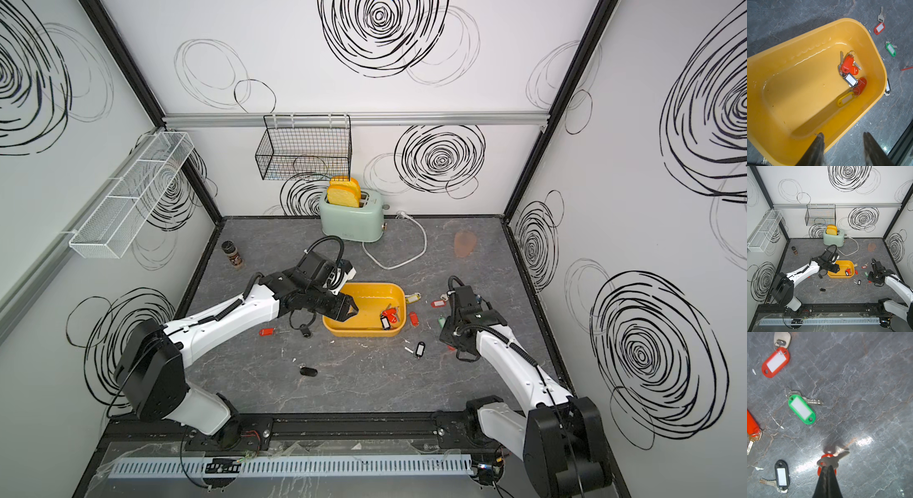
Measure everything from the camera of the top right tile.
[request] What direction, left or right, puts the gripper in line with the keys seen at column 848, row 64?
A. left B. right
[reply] B. right
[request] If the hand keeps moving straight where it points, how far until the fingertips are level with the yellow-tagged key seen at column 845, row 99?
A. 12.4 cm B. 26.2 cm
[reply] A. 12.4 cm
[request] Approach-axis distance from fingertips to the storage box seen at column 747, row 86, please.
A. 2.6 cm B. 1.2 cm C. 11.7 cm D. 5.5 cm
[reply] D. 5.5 cm
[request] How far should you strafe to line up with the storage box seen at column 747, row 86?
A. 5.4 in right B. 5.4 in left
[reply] B. 5.4 in left
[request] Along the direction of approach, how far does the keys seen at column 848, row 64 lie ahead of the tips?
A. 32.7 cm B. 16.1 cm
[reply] B. 16.1 cm
